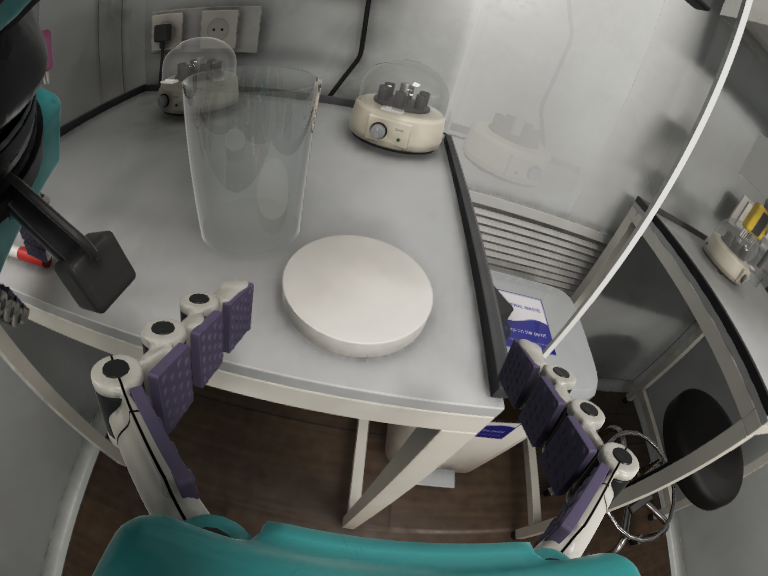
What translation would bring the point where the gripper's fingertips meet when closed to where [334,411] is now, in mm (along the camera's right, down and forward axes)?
(-34, 66, 83)

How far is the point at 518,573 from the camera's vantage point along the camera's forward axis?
0.114 ft

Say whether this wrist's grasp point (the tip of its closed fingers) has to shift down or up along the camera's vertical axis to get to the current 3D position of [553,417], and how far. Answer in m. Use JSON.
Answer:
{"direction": "down", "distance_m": 0.025}

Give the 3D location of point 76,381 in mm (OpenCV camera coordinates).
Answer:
(-856, 260, 671)

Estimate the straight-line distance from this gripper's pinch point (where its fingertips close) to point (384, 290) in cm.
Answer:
10.4

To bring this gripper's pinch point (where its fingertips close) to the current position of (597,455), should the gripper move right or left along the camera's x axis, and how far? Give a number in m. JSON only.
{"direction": "right", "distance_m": 0.066}

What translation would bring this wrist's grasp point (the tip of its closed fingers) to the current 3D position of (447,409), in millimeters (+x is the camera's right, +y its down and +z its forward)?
(43, 61, 70)

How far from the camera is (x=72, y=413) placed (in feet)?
1.615

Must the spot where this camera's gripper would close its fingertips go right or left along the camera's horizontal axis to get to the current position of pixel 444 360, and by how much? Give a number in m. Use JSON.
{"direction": "right", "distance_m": 0.043}

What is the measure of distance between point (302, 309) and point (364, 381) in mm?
62

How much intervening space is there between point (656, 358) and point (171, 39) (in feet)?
6.516

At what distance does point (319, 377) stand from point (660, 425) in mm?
1647

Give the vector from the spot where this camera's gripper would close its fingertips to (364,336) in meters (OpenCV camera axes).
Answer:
(-0.012, 0.010, 0.069)

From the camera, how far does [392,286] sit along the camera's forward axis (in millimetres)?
256

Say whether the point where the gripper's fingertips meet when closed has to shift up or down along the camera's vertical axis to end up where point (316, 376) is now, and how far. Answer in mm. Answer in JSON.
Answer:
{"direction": "down", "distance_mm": 35}

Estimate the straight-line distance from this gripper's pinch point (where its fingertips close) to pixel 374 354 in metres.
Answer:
0.080

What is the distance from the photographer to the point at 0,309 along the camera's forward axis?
110 mm

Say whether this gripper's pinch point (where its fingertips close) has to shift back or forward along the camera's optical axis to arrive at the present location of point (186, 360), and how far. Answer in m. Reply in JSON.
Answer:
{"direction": "back", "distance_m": 0.061}

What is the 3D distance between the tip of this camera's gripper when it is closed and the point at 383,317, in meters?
0.084

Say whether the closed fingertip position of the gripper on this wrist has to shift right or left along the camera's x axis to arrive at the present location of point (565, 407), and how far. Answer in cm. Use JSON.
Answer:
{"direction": "right", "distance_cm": 6.5}
